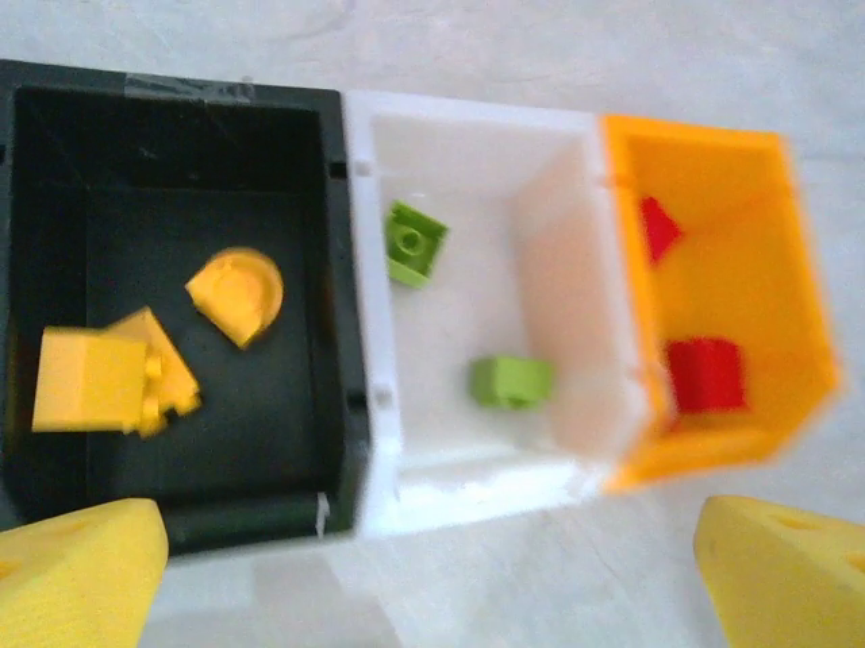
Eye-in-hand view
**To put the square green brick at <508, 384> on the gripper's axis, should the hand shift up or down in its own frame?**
Down.

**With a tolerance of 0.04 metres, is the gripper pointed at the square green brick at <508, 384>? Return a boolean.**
False

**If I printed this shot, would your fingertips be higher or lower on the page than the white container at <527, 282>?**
Lower.

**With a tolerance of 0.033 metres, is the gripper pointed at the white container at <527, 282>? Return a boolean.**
False

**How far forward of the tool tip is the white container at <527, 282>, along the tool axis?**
Approximately 0.213 metres.

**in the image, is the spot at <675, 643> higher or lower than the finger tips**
Lower.

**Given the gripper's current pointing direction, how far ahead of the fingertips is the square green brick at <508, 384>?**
Approximately 0.150 metres.

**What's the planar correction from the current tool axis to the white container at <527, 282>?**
Right: 0.058 metres; down: 0.038 metres.

